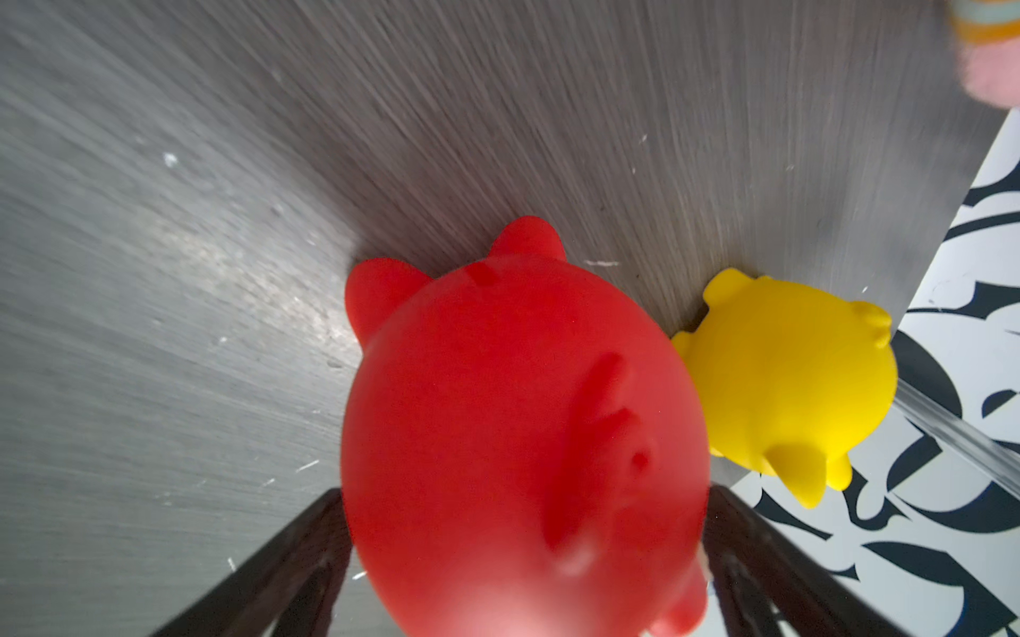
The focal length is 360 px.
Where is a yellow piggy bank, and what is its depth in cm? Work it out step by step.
Pixel: (788, 352)
Edge pixels: (734, 461), (824, 292)
Apparent size = sqrt((824 - 734)^2 + (461 - 292)^2) = 191 px
Actual size: about 10.5 cm
Depth = focal length * actual size / apparent size = 360 * 10.5 / 191 = 19.8 cm
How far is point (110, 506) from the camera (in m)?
0.139
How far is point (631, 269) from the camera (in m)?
0.192
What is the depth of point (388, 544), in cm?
7.1
